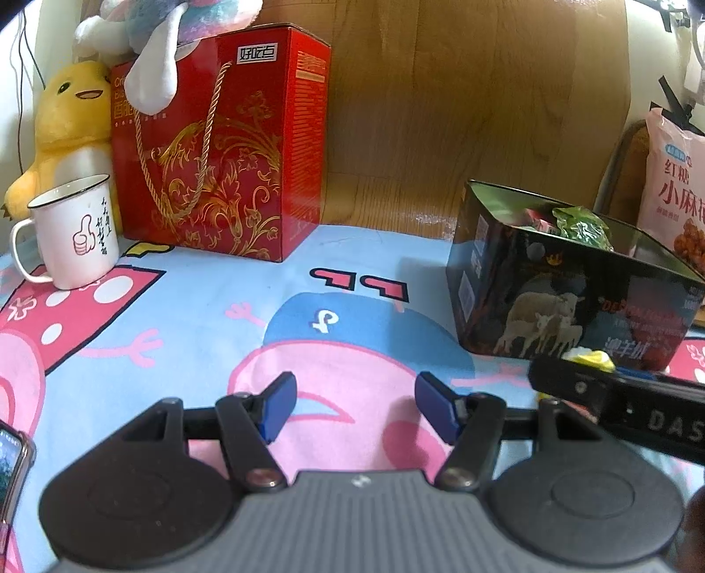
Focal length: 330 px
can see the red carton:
true
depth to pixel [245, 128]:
216 millimeters
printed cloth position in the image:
[198, 317]
